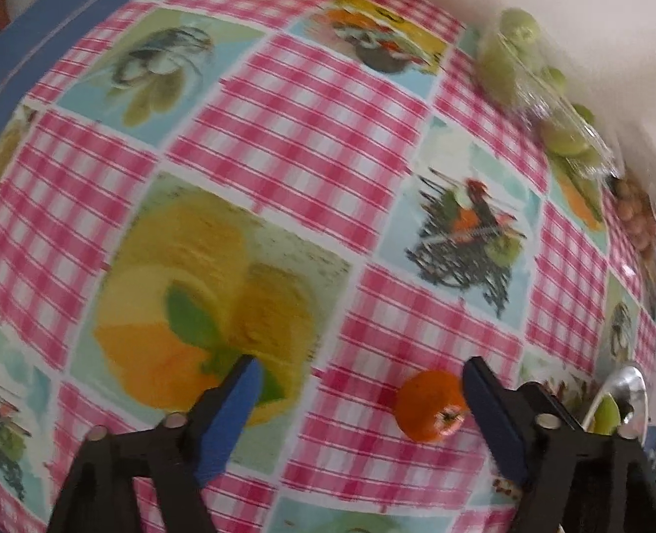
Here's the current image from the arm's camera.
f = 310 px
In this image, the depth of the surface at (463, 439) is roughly 5.7 inches.
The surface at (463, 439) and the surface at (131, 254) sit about 8.0 inches from each other.
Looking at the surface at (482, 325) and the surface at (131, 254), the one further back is the surface at (482, 325).
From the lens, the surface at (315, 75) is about 6.5 inches away.
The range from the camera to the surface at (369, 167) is 6.4 inches.
